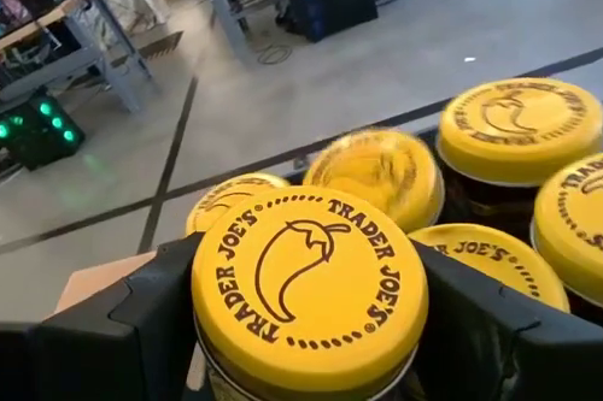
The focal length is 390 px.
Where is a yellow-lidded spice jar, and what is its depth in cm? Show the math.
Location: (309, 283)
Opposite edges: (192, 292), (427, 292)
Apparent size = 427 − 192 = 235 px
Real size ≈ 4.6 cm
Distance = focal length × real size / apparent size = 390 × 4.6 / 235 = 7.6 cm
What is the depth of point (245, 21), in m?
3.263
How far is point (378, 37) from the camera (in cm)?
218.7
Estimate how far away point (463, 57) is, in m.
1.740
